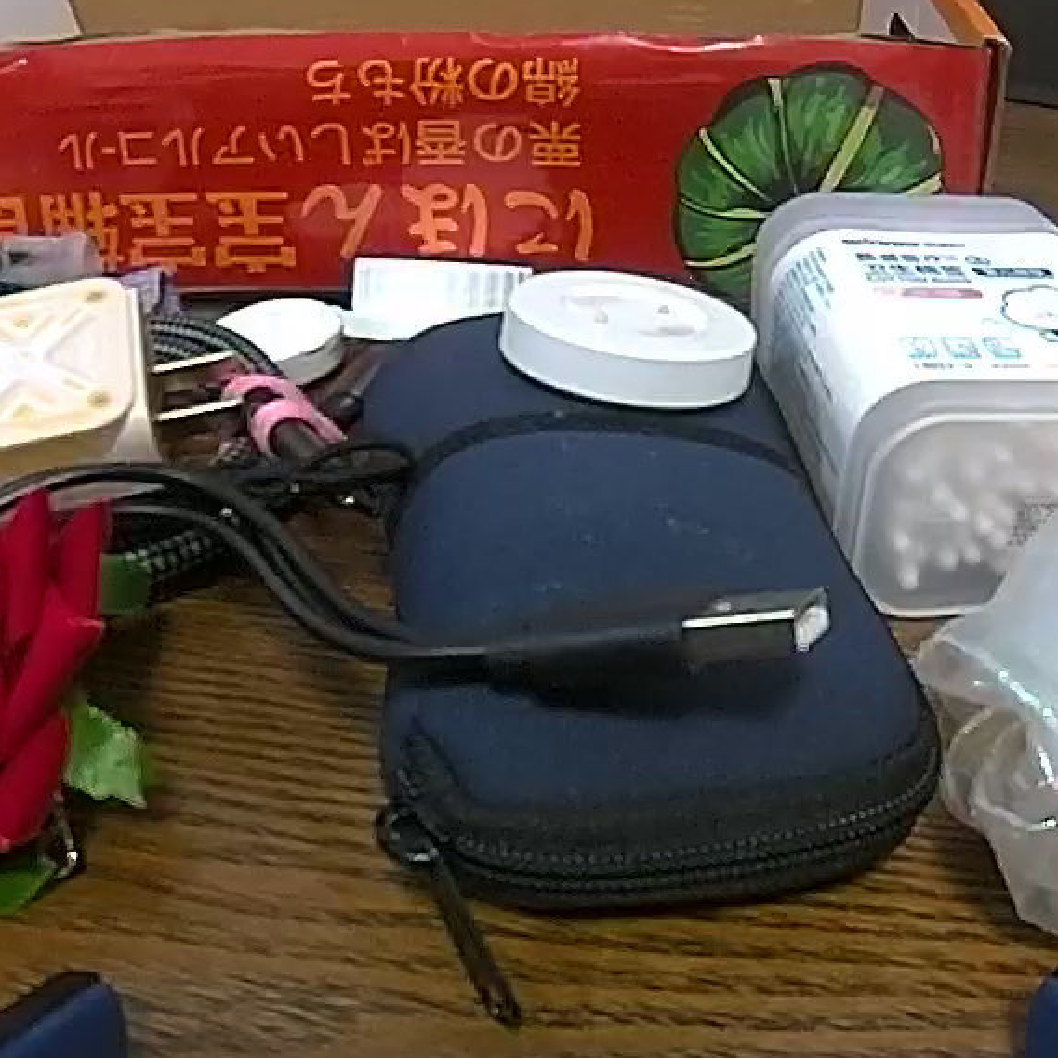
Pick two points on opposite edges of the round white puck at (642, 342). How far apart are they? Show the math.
Actual span ≈ 3.8 cm
Edge pixels: (500, 326), (751, 355)
Span in pixels = √((751 - 500)² + (355 - 326)²) = 253 px
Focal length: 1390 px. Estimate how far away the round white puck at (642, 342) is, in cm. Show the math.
Distance = focal length · actual span / span in pixels = 1390 · 3.8 / 253 = 20.9 cm
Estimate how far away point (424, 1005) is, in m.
0.157
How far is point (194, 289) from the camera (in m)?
0.306
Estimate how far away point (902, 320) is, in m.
0.208
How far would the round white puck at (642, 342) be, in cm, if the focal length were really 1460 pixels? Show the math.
Distance = focal length · actual span / span in pixels = 1460 · 3.8 / 253 = 21.9 cm
